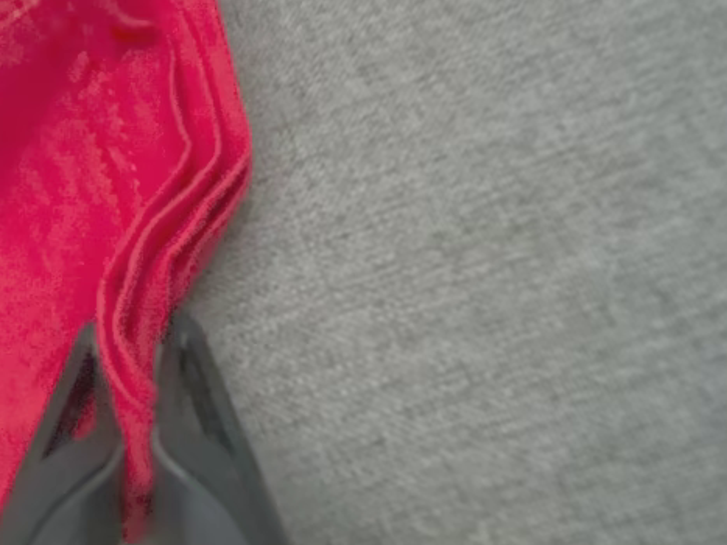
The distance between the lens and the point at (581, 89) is 4.4 inches.
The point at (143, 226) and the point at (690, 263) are 2.5 inches apart.
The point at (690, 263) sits 3.9 inches from the camera.
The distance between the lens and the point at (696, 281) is 3.9 inches.
